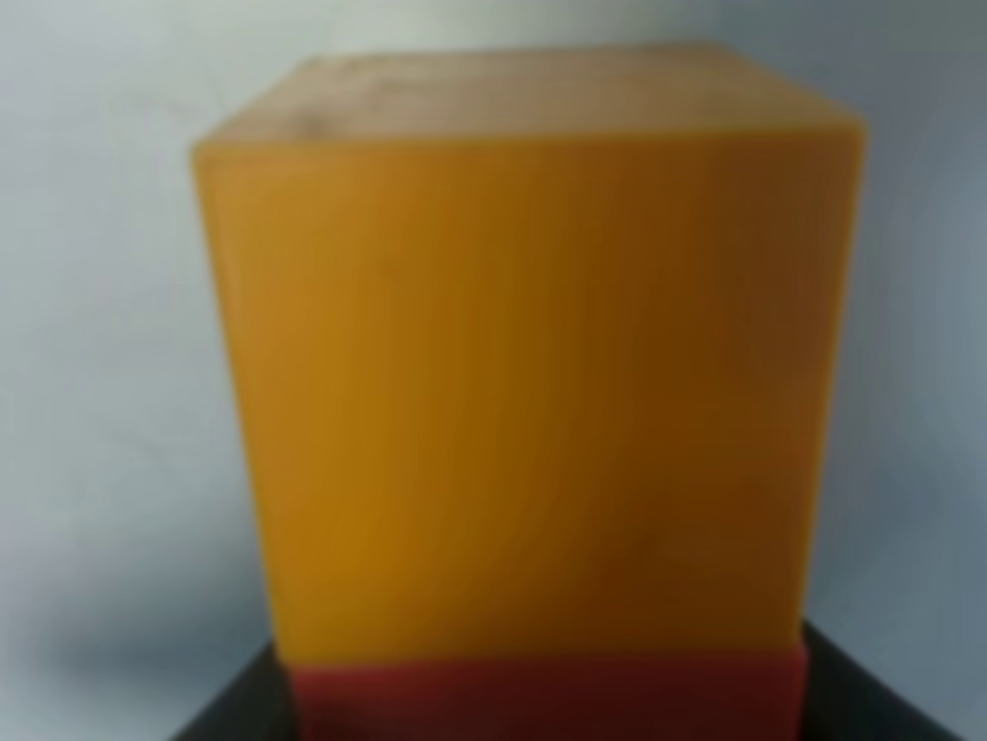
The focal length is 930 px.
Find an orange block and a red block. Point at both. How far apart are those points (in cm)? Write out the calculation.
Orange block: pixel (523, 371), depth: about 7.1 cm
Red block: pixel (548, 698), depth: about 8.6 cm
Gap in the image plane: about 3.0 cm
Depth gap = 8.6 - 7.1 = 1.5 cm
Distance = sqrt(gap in the image plane^2 + depth gap^2) = sqrt(3.0^2 + 1.5^2) = 3.4 cm
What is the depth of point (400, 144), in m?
0.064
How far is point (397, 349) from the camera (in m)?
0.071
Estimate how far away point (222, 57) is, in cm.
9.8
